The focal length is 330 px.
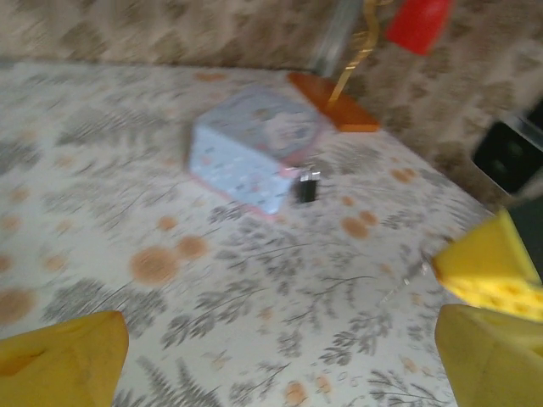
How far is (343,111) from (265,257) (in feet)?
1.475

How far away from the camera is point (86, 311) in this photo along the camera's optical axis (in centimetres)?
25.1

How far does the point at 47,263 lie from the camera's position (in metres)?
0.267

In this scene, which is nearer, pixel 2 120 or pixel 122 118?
pixel 2 120

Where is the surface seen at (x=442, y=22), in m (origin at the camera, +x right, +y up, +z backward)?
(0.276, 0.298, -0.536)

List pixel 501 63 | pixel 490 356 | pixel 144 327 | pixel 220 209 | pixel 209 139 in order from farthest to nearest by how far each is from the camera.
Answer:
1. pixel 501 63
2. pixel 220 209
3. pixel 209 139
4. pixel 144 327
5. pixel 490 356

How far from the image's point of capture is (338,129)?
2.138ft

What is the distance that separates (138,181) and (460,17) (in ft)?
2.201

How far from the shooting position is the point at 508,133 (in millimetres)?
199

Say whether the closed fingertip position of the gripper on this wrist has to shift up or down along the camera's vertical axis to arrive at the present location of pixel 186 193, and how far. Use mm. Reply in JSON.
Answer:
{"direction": "up", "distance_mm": 46}

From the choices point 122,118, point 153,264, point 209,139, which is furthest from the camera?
point 122,118

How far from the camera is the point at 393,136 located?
79.4cm

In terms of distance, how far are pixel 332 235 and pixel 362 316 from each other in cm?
11.1

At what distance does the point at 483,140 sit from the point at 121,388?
294mm

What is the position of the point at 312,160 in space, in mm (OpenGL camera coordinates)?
(62, 70, -535)

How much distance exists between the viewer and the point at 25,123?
0.374m

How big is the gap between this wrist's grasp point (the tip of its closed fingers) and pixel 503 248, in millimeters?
111

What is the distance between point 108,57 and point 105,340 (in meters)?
0.583

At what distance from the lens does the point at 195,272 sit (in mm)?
309

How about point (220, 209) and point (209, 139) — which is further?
point (220, 209)

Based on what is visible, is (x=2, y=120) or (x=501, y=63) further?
(x=501, y=63)

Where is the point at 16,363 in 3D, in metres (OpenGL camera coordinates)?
(-0.057, -0.035, -0.073)

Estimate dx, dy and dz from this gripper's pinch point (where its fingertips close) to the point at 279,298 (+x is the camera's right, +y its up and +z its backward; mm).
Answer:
(3, -58, -227)

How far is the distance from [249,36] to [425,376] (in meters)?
0.673

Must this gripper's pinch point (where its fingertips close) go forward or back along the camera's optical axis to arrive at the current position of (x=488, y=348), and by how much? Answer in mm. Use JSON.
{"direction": "back", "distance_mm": 22}

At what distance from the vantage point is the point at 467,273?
0.150m

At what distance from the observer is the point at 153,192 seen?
14.36 inches
